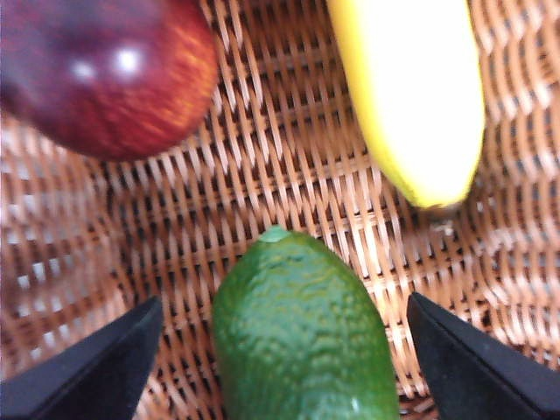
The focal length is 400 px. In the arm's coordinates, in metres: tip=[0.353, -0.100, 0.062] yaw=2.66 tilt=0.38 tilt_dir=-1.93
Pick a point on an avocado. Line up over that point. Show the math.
Avocado: pixel (302, 336)
Spot straight below the gripper: (289, 305)
Offset right in the image ≈ 0.004 m
Offset up in the image ≈ -0.004 m
Image right, in the arm's axes = (cos(yaw), sin(yaw)) = (cos(2.66), sin(2.66)) = (-0.886, 0.463)
Image up, in the arm's axes = (-sin(yaw), cos(yaw)) = (-0.463, -0.886)
Move = offset right × image right + offset up × image up = 0.004 × (-0.886, 0.463) + (-0.004) × (-0.463, -0.886) = (-0.002, 0.005) m
Target = tip + move = (0.353, -0.100) + (-0.002, 0.005) = (0.351, -0.095) m
Length of the move = √((-0.002)² + 0.005²) = 0.005 m
Lined up to begin with (within 0.02 m)? 0.005 < 0.02, so yes
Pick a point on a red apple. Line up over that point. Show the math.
Red apple: pixel (106, 73)
Spot straight below the gripper: (289, 305)
Offset right in the image ≈ -0.045 m
Offset up in the image ≈ 0.064 m
Image right, in the arm's axes = (cos(yaw), sin(yaw)) = (cos(2.66), sin(2.66)) = (-0.886, 0.463)
Image up, in the arm's axes = (-sin(yaw), cos(yaw)) = (-0.463, -0.886)
Move = offset right × image right + offset up × image up = -0.045 × (-0.886, 0.463) + 0.064 × (-0.463, -0.886) = (0.010, -0.078) m
Target = tip + move = (0.353, -0.100) + (0.010, -0.078) = (0.363, -0.178) m
Length of the move = √(0.010² + (-0.078)²) = 0.079 m
Lined up to begin with (within 0.02 m)? 0.079 ≥ 0.02, so no
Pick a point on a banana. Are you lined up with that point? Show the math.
Banana: pixel (416, 97)
Spot straight below the gripper: (289, 305)
Offset right in the image ≈ 0.039 m
Offset up in the image ≈ 0.062 m
Image right, in the arm's axes = (cos(yaw), sin(yaw)) = (cos(2.66), sin(2.66)) = (-0.886, 0.463)
Image up, in the arm's axes = (-sin(yaw), cos(yaw)) = (-0.463, -0.886)
Move = offset right × image right + offset up × image up = 0.039 × (-0.886, 0.463) + 0.062 × (-0.463, -0.886) = (-0.063, -0.037) m
Target = tip + move = (0.353, -0.100) + (-0.063, -0.037) = (0.290, -0.137) m
Length of the move = √((-0.063)² + (-0.037)²) = 0.073 m
Lined up (within 0.02 m)? 0.073 ≥ 0.02, so no
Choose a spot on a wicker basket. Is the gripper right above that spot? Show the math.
Wicker basket: pixel (289, 175)
Spot straight below the gripper: (289, 305)
Offset right in the image ≈ -0.002 m
Offset up in the image ≈ 0.044 m
Image right, in the arm's axes = (cos(yaw), sin(yaw)) = (cos(2.66), sin(2.66)) = (-0.886, 0.463)
Image up, in the arm's axes = (-sin(yaw), cos(yaw)) = (-0.463, -0.886)
Move = offset right × image right + offset up × image up = -0.002 × (-0.886, 0.463) + 0.044 × (-0.463, -0.886) = (-0.019, -0.040) m
Target = tip + move = (0.353, -0.100) + (-0.019, -0.040) = (0.334, -0.140) m
Length of the move = √((-0.019)² + (-0.040)²) = 0.044 m
Lined up (within 0.02 m)? 0.044 ≥ 0.02, so no
